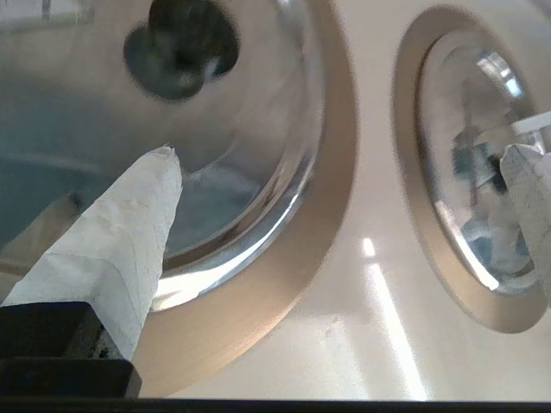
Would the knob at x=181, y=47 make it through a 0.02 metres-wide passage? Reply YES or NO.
NO
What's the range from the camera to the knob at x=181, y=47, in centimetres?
21.5
